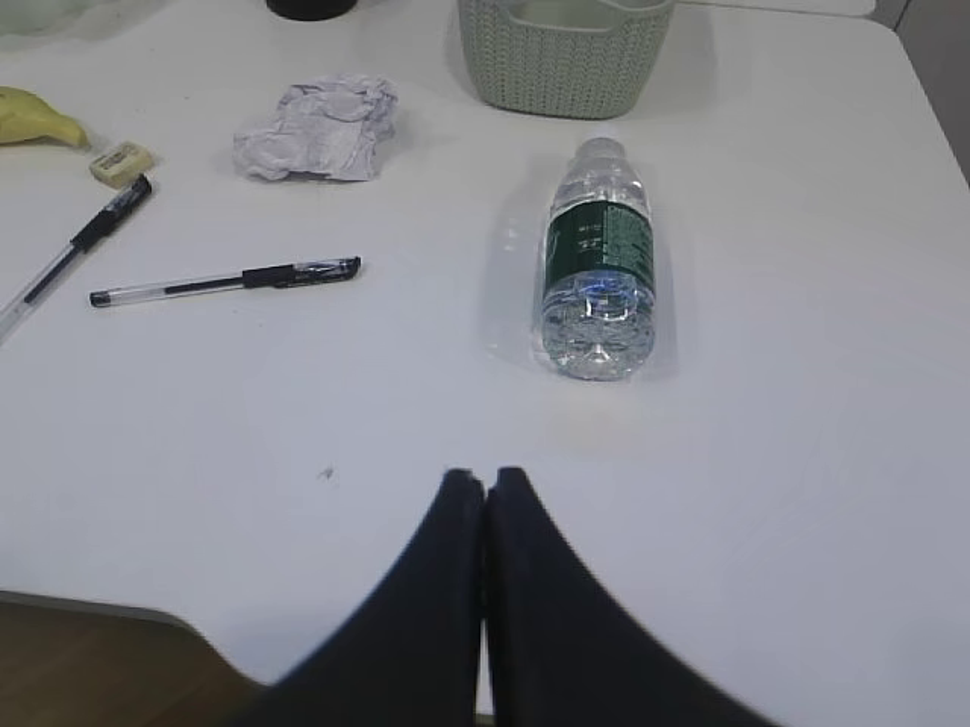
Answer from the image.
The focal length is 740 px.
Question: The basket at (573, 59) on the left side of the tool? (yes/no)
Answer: no

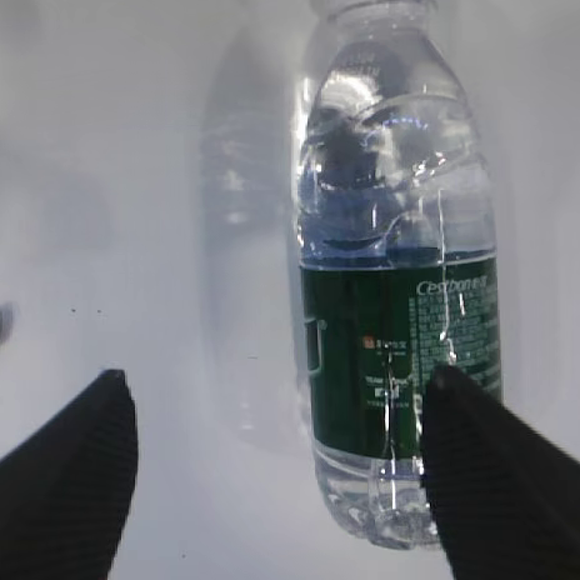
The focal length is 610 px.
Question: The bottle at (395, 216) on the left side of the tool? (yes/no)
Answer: no

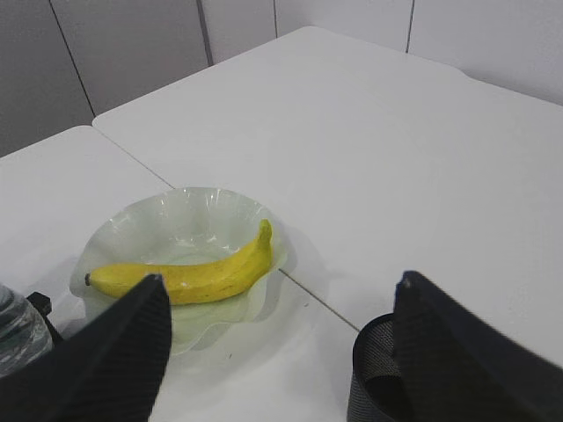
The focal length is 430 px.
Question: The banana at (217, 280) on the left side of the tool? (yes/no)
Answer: yes

